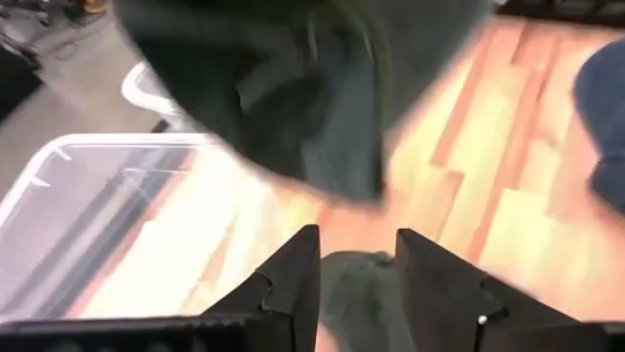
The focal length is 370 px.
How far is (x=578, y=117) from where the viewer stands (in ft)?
1.371

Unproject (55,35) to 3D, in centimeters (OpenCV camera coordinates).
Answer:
(-185.7, -102.0, 275.4)

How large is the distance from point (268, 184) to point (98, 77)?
235.9cm

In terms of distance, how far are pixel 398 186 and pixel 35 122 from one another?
8.370 ft

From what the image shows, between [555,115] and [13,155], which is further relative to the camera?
[13,155]

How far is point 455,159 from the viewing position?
0.432 meters

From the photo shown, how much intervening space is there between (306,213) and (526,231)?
23.8cm

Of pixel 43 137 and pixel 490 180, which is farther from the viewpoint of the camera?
pixel 43 137

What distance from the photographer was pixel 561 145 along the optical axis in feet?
1.333

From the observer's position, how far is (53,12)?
2.866 meters

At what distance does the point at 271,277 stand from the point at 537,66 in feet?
1.729

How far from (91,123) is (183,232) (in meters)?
2.019

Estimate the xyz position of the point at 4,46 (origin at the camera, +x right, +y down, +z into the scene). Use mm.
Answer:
(-1781, -748, 2213)

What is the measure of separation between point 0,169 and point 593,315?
8.728 feet

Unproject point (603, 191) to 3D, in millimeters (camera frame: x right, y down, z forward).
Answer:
(290, 15, 354)

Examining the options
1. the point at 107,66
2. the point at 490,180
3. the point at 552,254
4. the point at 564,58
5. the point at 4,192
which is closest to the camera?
the point at 552,254

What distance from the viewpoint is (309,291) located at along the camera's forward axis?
3.14 inches

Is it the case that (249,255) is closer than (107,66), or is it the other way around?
(249,255)

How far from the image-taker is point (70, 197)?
393 mm

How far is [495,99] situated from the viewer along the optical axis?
46.2cm

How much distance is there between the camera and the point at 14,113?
7.680 feet

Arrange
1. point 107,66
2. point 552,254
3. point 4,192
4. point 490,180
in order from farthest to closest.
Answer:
point 107,66, point 4,192, point 490,180, point 552,254

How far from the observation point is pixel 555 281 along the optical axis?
337mm
